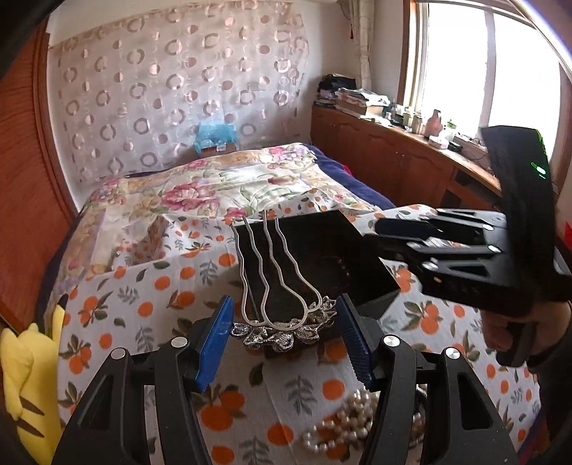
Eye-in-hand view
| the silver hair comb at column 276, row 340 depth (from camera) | 113 millimetres |
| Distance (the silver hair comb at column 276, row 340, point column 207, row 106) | 2014 millimetres |
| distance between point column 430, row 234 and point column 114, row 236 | 951 millimetres |
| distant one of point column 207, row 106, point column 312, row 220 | Point column 207, row 106 |
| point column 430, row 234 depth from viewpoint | 160 millimetres |
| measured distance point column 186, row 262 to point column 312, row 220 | 167 millimetres |
